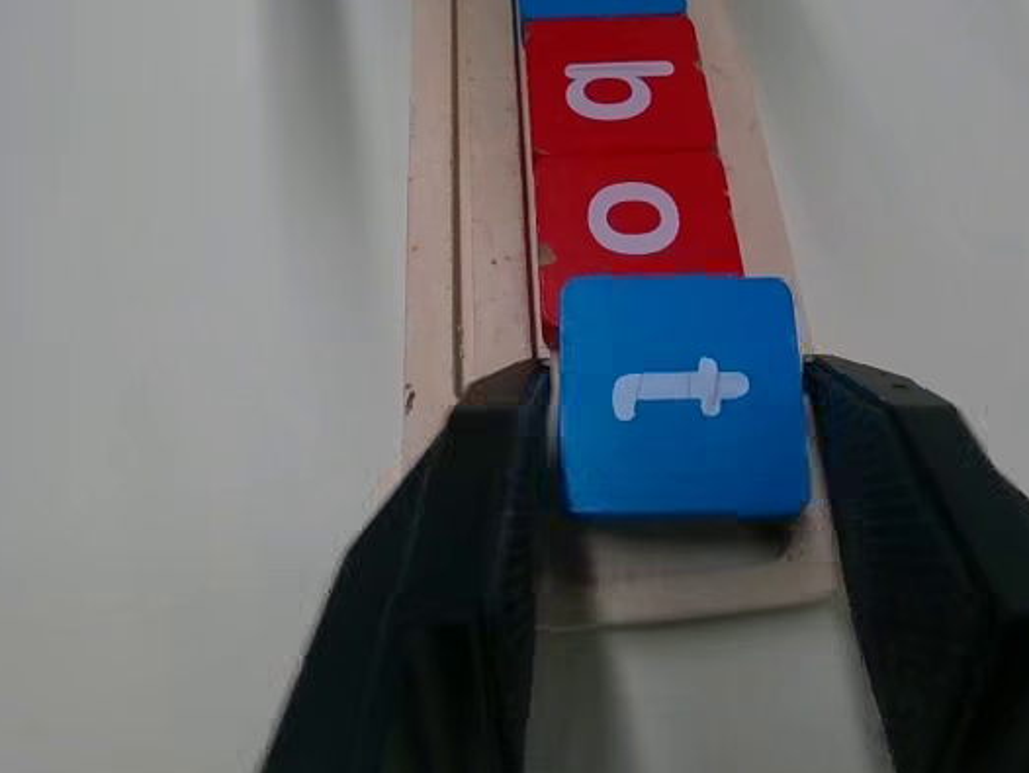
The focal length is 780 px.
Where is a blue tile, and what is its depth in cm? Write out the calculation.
Position in the image: (701, 437)
Edge pixels: (562, 397), (801, 397)
Apparent span = 801 - 562 = 239 px
Real span ~ 3.0 cm
Distance from the camera = focal length * real span / apparent span = 780 * 3.0 / 239 = 9.8 cm
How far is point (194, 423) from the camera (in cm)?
11.6
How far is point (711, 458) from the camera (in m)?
0.095
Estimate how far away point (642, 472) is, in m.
0.095
